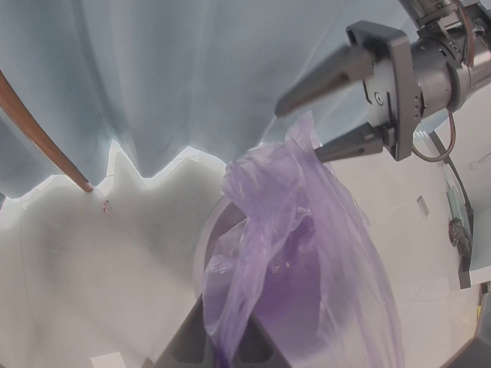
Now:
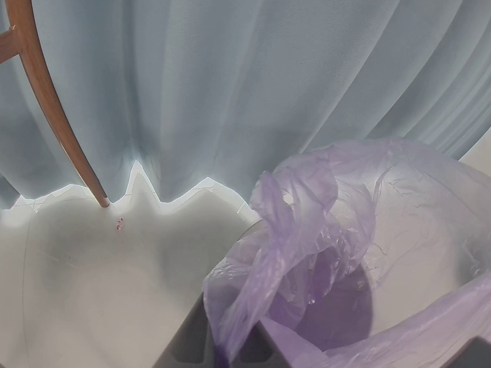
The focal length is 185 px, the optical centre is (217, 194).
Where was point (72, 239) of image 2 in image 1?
[63, 229]
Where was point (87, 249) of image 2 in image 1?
[79, 236]
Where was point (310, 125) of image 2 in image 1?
[286, 81]
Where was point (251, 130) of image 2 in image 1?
[225, 92]
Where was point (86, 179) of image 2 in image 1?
[64, 168]
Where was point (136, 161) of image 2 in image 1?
[113, 140]
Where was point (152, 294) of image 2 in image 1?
[147, 269]
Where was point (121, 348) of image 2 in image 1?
[126, 325]
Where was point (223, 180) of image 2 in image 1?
[204, 147]
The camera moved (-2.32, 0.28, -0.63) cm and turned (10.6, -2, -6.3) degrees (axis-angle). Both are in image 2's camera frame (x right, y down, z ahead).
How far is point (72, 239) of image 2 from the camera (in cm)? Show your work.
In image 1: (63, 229)
Lens distortion: too large to triangulate
Depth by eye ≈ 34.1 cm
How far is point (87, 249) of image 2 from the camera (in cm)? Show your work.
In image 1: (79, 236)
Lens distortion: too large to triangulate
Depth by eye ≈ 34.2 cm
